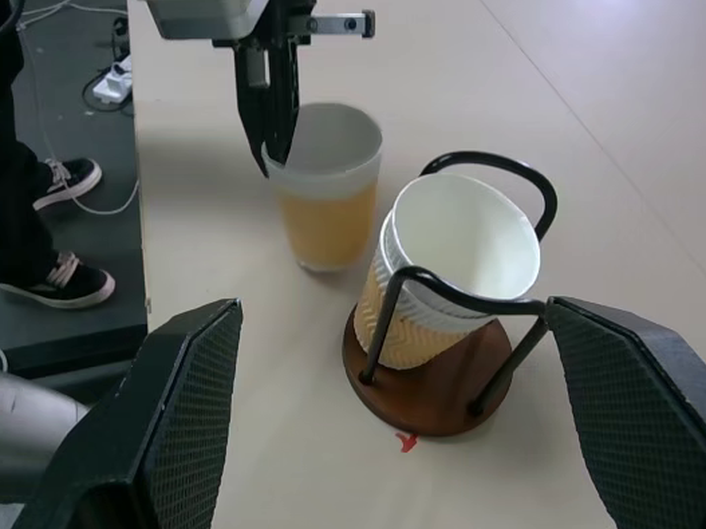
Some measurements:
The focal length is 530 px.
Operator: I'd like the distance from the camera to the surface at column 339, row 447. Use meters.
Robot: 0.291 m
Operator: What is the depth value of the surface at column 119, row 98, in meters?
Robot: 1.542 m
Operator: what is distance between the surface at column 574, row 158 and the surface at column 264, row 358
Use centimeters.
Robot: 32.5 cm
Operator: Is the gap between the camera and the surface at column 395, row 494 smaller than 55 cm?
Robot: yes
